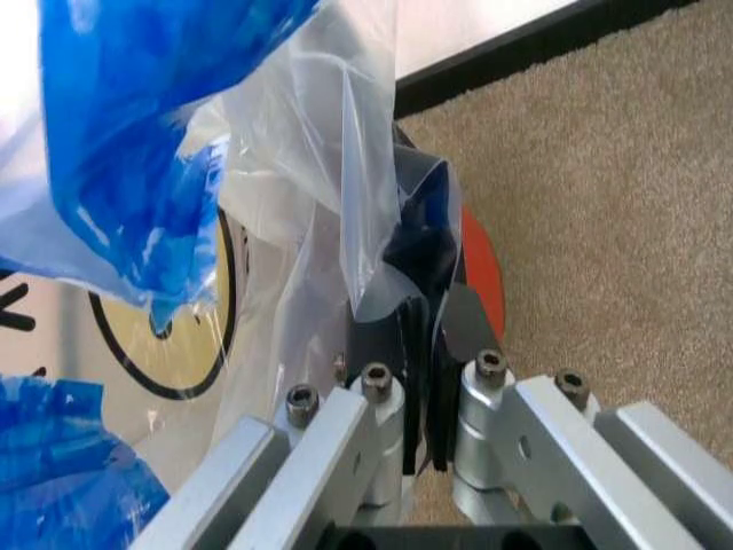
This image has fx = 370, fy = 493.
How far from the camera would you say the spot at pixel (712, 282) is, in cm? roughly 33cm
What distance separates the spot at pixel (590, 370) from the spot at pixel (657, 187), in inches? roughly 6in
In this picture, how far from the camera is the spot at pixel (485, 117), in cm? roughly 47cm
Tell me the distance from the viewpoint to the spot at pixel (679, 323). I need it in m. roughly 0.33m
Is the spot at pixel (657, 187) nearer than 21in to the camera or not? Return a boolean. true
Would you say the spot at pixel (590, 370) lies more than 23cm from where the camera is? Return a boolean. true
